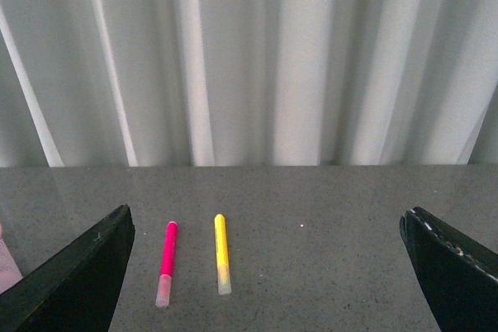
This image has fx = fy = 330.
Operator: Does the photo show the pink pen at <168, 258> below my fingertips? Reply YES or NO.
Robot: YES
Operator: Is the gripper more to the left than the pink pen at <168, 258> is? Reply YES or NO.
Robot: NO
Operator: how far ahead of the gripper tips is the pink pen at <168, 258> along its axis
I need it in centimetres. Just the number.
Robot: 22.6
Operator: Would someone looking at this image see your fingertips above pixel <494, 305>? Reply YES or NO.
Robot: YES
